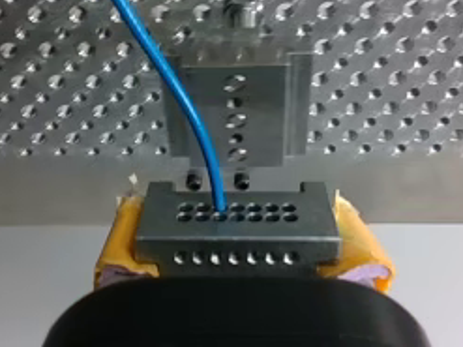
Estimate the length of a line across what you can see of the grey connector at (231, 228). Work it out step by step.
Physical size ~ 4.1 cm
Edge pixels: (135, 228), (338, 228)
Apparent size = 338 - 135 = 203 px
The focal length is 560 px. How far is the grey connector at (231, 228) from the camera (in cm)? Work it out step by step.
Distance from the camera = focal length * physical size / apparent size = 560 * 4.1 / 203 = 11.3 cm
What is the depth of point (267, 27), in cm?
27.9
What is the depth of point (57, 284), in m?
0.429
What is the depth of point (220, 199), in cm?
11.9
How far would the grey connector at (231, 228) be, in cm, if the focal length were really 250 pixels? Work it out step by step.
Distance from the camera = focal length * physical size / apparent size = 250 * 4.1 / 203 = 5.0 cm
